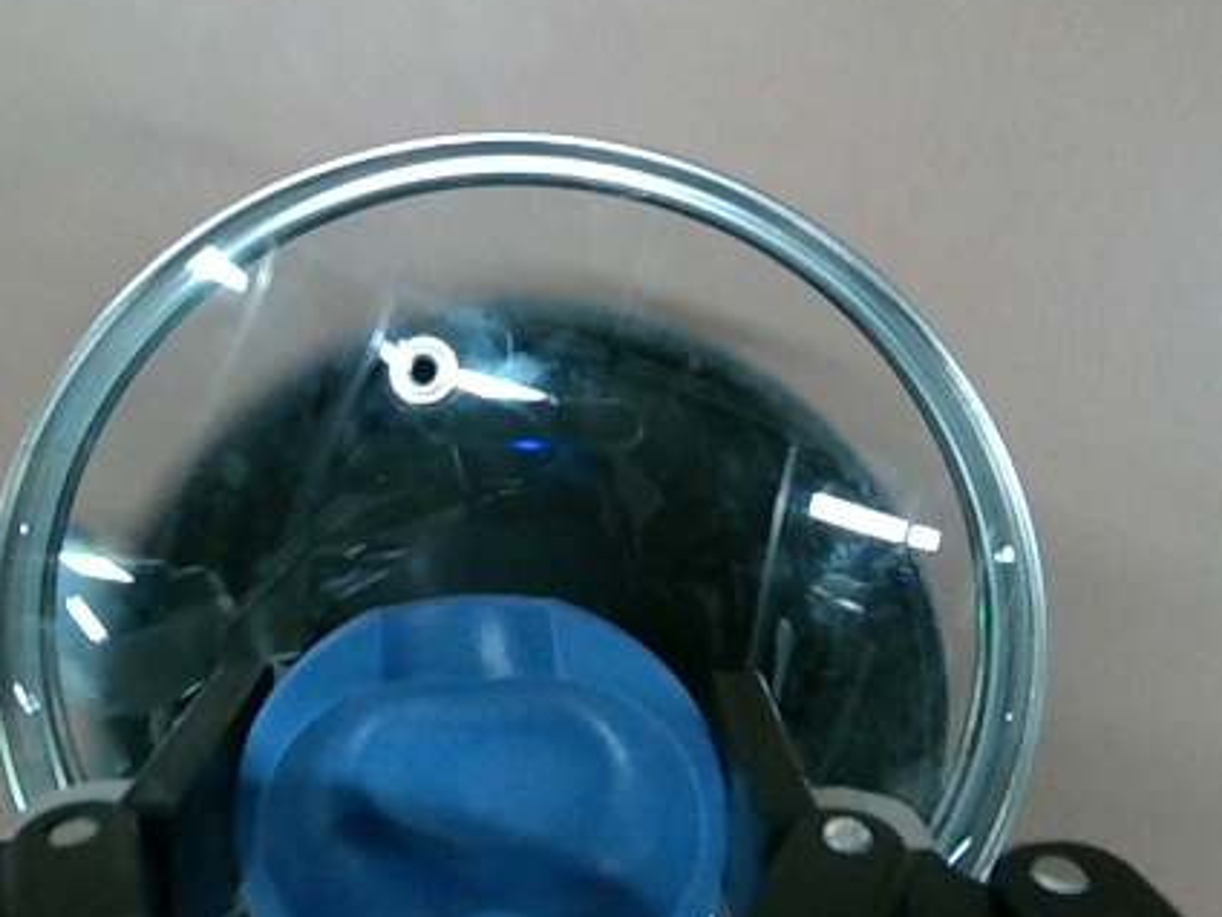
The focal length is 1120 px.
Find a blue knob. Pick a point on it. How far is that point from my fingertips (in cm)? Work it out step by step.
Where the fingertips would meet: at (489, 717), depth ≈ 16.4 cm
Blue knob: at (494, 817), depth ≈ 13.2 cm
Ahead = object depth - fingertip depth = 13.2 - 16.4 = -3.2 cm
Right of the fingertips ≈ 0.3 cm
Down from the fingertips ≈ 0.0 cm
Distance = √(ahead² + right² + down²) = √((-3.2)² + 0.3² + 0.0²) = 3.2 cm
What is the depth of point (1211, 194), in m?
0.30
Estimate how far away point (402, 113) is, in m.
0.30
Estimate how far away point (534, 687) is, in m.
0.13
